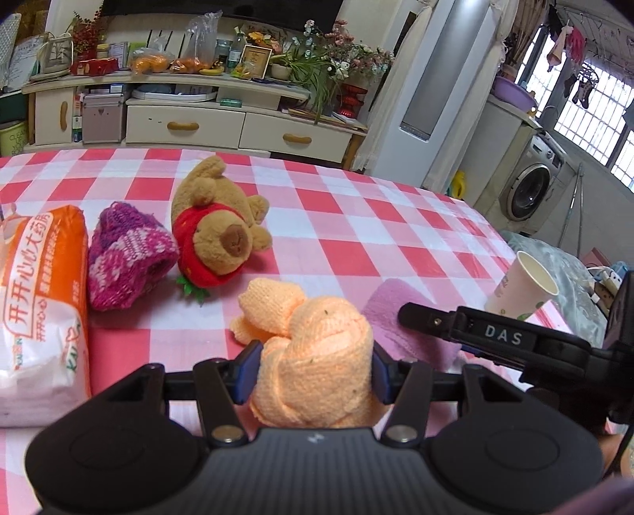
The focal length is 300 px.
Query: what's the real distance the magenta knitted hat at [126, 257] to the spot at [357, 199]
No need to be exact. Reply in plain English.
Result: The distance from the magenta knitted hat at [126, 257] to the spot at [357, 199] is 318 mm.
Query: Please report the distance between the lens and the orange knitted cloth at [313, 356]. No need to be exact. Reply in plain English.
Result: The camera sees the orange knitted cloth at [313, 356] at a depth of 105 mm.
Query: I'd like the distance from the camera to the red-checked tablecloth at [356, 221]. No need to be exact. Reply in plain English.
Result: The red-checked tablecloth at [356, 221] has a depth from the camera of 348 mm.
Query: At what distance from the camera does the cabinet at [190, 123] appear? No need to be exact. Reply in plain English.
Result: Along the camera's viewing axis, the cabinet at [190, 123] is 990 mm out.
Query: From the camera's point of view, is the spot at [357, 199] or the spot at [314, 220] farther away? Reply in plain English.
Result: From the camera's viewpoint, the farther of the spot at [314, 220] and the spot at [357, 199] is the spot at [357, 199].
Query: From the red-checked tablecloth at [356, 221], how far is the cabinet at [190, 123]? No need to be exact. Reply in plain English.
Result: In the real scene, the red-checked tablecloth at [356, 221] and the cabinet at [190, 123] are separated by 1007 mm, point to point.
